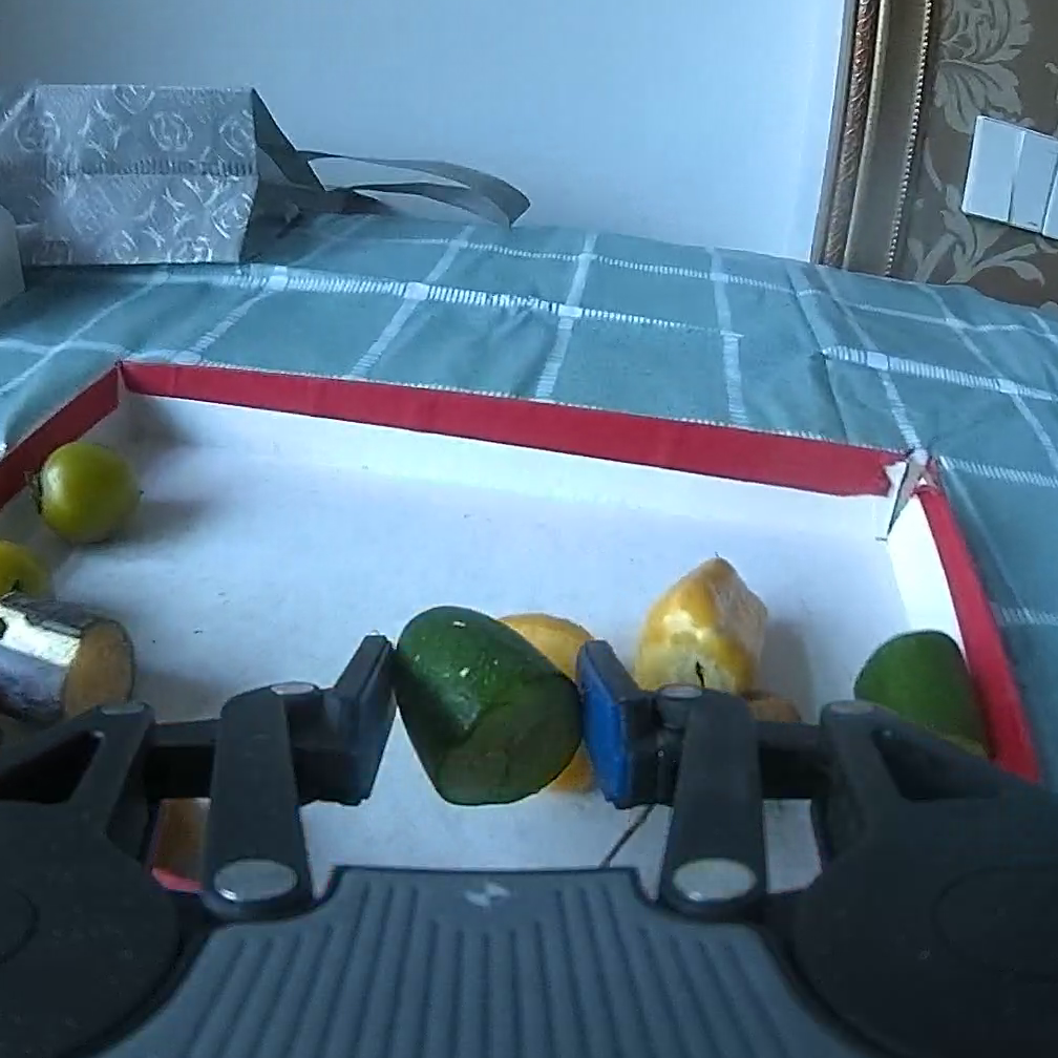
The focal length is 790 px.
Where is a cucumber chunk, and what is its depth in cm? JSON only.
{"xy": [489, 705], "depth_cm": 11.8}
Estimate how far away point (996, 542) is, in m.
0.272
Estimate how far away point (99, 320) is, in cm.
42.2
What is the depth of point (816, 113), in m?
0.591
